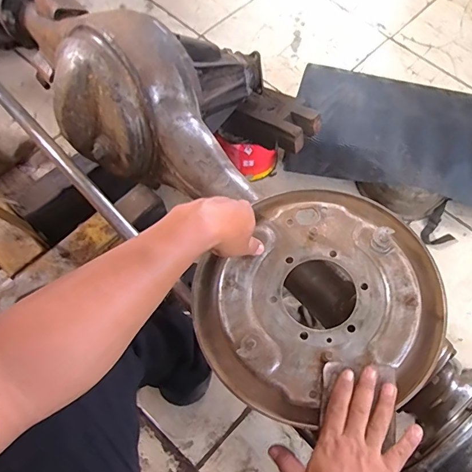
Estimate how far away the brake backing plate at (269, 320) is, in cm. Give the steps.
Edges: (192, 313), (447, 313)
Actual size ≈ 31.2 cm
Size in the image = 447 - 192 = 255 px
Focal length ≈ 400 px
Distance from the camera = focal length × actual size / size in the image = 400 × 31.2 / 255 = 48.9 cm
